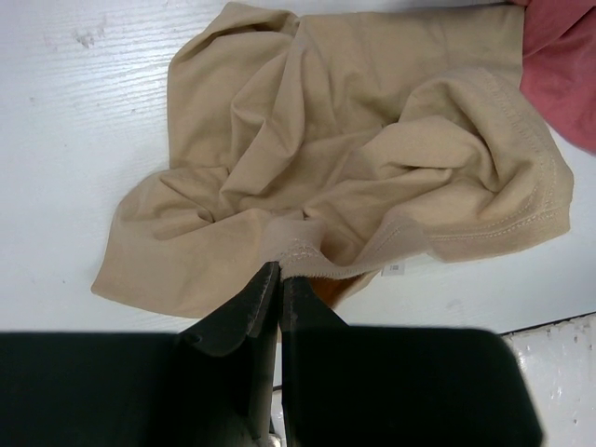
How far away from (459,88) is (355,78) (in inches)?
3.07

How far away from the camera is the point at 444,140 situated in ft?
0.736

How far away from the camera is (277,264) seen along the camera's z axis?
14.1 cm

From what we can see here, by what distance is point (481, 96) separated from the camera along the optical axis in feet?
0.751

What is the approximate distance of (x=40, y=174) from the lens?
29.1cm

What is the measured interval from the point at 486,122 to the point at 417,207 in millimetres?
68

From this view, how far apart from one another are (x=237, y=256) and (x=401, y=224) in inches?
4.50

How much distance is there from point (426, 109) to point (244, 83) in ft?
0.435

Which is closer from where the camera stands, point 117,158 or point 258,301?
point 258,301

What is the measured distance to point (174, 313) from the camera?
0.889 ft

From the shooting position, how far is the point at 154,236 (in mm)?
270

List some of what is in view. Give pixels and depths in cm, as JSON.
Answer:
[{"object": "t-shirt", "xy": [354, 158], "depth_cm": 25.1}]

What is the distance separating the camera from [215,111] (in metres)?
0.279

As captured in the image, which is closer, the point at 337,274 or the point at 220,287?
the point at 337,274

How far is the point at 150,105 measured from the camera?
291mm

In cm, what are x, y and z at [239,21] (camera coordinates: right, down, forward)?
(-4.0, -15.3, 26.5)

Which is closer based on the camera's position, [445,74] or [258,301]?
[258,301]

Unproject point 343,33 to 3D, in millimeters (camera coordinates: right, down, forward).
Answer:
(37, -149, 276)
